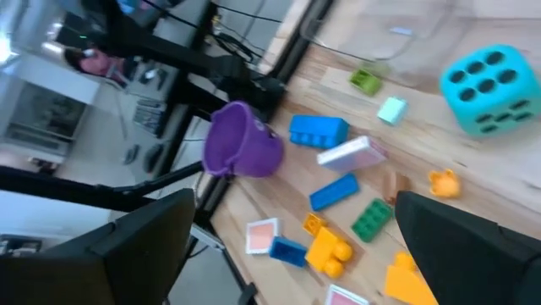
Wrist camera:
Pushing the cyan die at (489, 85) away from the small green brick at (376, 215): left or right, camera view? Format: JSON -> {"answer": "right"}
Is it accurate to tell a viewer of this photo that the card at (264, 229) sits on the left side of the cyan die at (489, 85)? Format: JSON -> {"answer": "yes"}
If the card at (264, 229) is dragged toward the small green brick at (376, 215), which side of the card at (264, 229) trails, left or right? Format: JSON -> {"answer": "left"}
If the card at (264, 229) and the cyan die at (489, 85) were slid sideways until both sat on one line of sight from the camera, which would block the view of the other, the card at (264, 229) or the cyan die at (489, 85)? Format: JSON -> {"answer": "the cyan die"}
